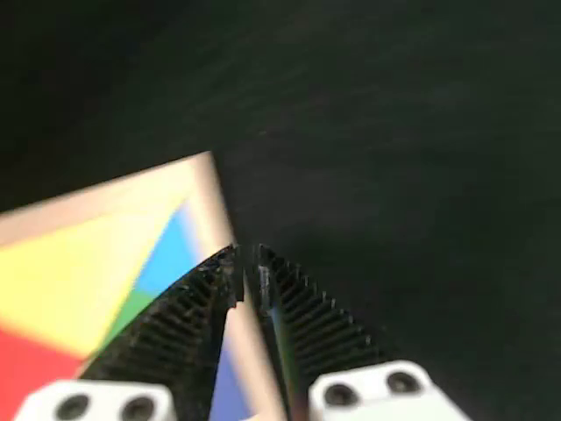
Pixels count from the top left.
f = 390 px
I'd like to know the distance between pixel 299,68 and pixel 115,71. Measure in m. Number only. 0.061
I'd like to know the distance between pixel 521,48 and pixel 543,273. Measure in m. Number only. 0.095
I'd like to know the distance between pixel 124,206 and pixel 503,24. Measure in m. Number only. 0.151
